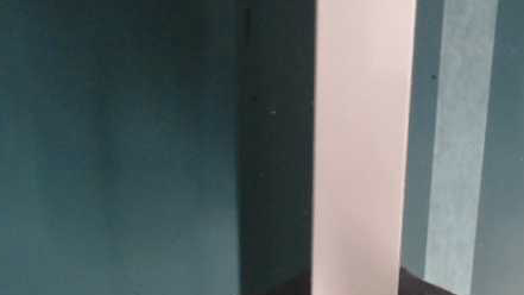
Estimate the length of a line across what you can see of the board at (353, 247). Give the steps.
True size ≈ 1.5 cm
Edge pixels: (312, 247), (401, 249)
Size in pixels = √((401 − 312)² + (249 − 247)²) = 89 px
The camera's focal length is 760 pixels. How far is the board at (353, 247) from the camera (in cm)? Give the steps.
Distance = focal length × true size / size in pixels = 760 × 1.5 / 89 = 12.8 cm
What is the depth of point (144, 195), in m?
0.185
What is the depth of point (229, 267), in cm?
19.2
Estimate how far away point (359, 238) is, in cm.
12.7
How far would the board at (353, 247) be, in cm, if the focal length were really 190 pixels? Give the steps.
Distance = focal length × true size / size in pixels = 190 × 1.5 / 89 = 3.2 cm
